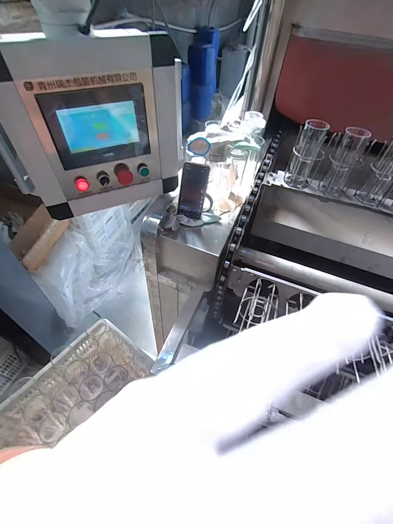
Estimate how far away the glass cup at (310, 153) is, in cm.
77.4
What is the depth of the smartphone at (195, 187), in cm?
72.1
